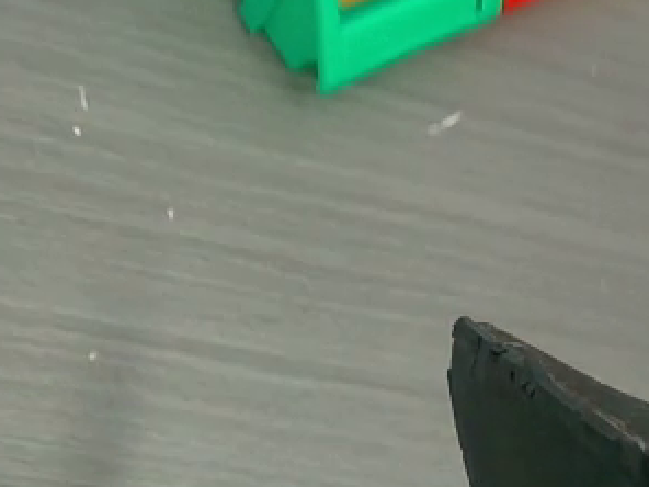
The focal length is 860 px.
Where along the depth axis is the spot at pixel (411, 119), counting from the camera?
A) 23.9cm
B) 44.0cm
B
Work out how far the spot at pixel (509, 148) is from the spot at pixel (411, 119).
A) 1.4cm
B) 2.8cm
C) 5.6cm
C
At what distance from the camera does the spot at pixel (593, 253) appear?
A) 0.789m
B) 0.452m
B
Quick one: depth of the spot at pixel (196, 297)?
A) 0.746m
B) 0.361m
B
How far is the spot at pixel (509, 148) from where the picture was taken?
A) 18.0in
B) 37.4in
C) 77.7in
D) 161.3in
A
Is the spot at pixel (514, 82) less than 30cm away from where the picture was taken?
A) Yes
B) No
B
